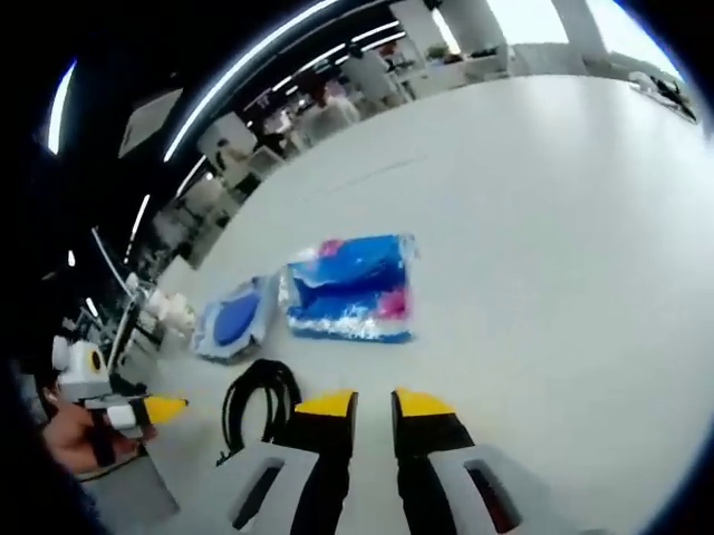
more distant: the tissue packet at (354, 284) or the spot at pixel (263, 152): The spot at pixel (263, 152).
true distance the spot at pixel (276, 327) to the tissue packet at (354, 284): 11 centimeters.
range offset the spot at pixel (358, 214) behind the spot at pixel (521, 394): 20 centimeters.
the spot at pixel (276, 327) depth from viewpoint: 24 centimeters.
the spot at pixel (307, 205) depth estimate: 42 centimeters.
